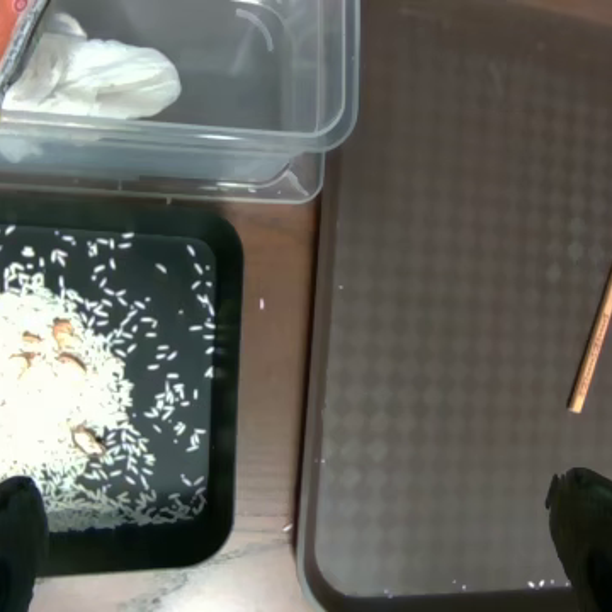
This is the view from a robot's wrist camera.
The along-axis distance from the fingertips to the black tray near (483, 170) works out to 31cm.
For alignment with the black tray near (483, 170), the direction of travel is right.
